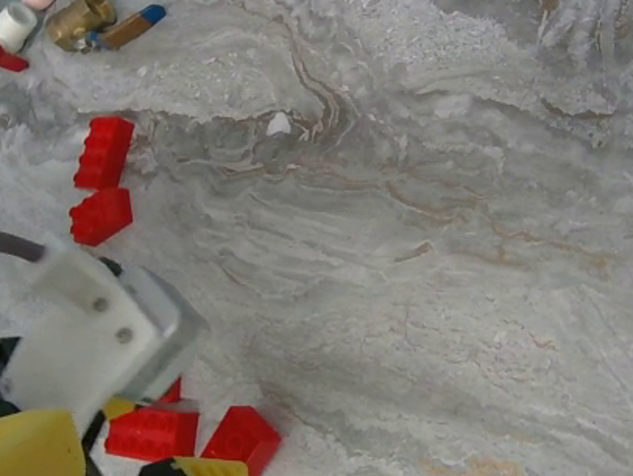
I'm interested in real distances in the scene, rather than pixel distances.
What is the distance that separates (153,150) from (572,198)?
340mm

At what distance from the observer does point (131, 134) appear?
53.1cm

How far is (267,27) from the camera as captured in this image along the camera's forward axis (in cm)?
46.8

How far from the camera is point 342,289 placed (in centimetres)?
37.6

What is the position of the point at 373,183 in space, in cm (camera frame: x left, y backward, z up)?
(-3.6, -38.0, 3.4)

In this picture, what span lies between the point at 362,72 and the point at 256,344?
19.3 cm

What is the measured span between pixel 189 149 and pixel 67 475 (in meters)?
0.409

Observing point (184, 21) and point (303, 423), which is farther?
point (184, 21)

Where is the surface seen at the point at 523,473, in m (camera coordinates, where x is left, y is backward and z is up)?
(-0.100, -0.293, -0.114)

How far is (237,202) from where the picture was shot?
0.443 meters

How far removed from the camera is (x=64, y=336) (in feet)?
0.833

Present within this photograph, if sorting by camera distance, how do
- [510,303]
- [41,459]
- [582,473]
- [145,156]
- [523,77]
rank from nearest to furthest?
[41,459] < [582,473] < [510,303] < [523,77] < [145,156]

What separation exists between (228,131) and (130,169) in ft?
0.355

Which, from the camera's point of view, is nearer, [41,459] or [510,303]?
[41,459]

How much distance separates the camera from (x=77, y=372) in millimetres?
247

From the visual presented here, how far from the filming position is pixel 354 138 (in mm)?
396

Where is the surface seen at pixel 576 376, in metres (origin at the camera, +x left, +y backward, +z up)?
(-0.126, -0.288, -0.067)

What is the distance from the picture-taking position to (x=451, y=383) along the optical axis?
32.3 cm

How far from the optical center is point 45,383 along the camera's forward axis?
0.254 meters

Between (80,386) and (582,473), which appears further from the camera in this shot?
(582,473)

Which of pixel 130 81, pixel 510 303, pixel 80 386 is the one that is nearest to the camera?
pixel 80 386

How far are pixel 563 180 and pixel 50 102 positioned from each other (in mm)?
511

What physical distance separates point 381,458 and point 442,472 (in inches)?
1.42
